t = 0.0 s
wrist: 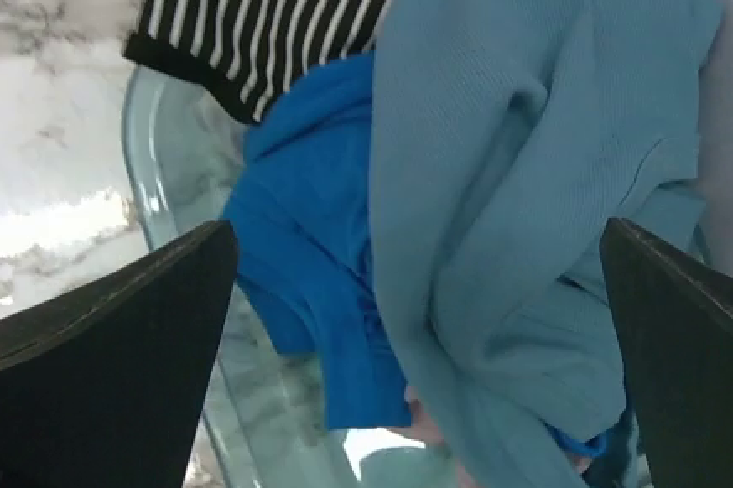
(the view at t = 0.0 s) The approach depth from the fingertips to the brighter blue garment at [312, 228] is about 9 centimetres.
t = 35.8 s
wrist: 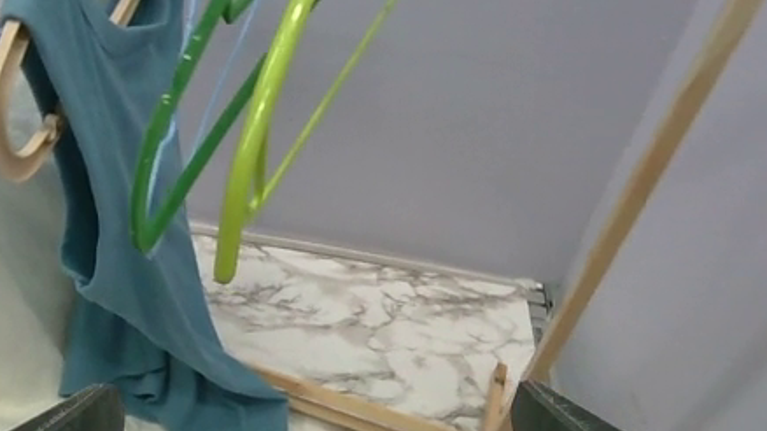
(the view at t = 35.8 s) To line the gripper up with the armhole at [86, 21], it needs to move 15 centimetres left.
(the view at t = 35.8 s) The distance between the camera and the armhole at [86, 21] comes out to 41 centimetres.
